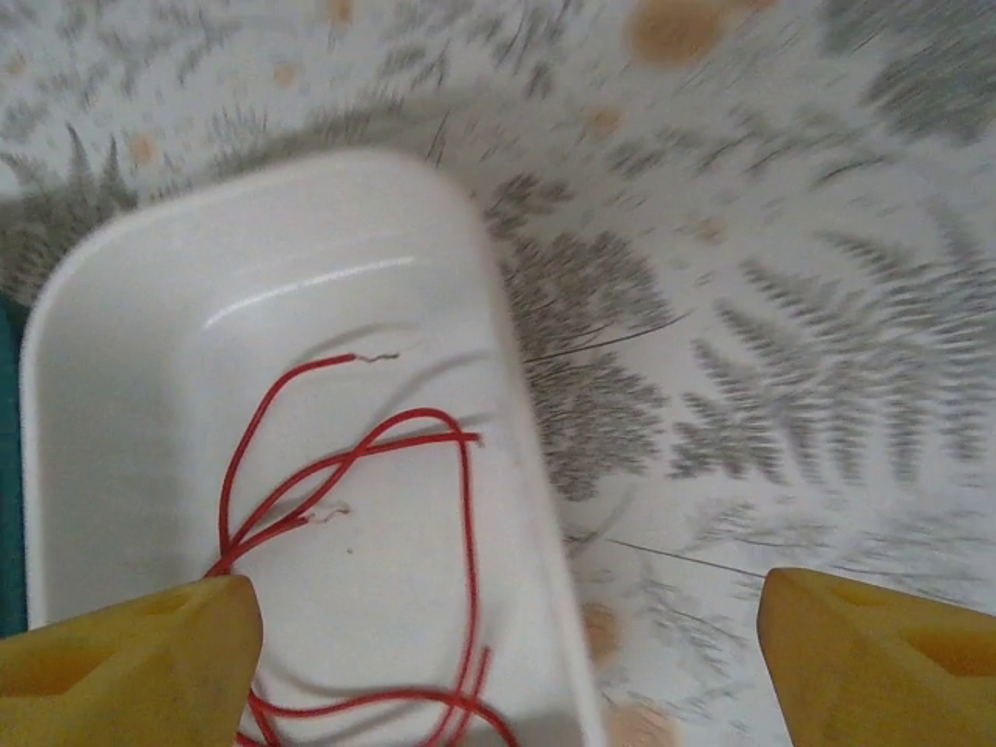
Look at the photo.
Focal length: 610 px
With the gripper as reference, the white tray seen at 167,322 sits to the left.
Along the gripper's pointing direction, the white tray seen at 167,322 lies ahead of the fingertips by 165 millimetres.
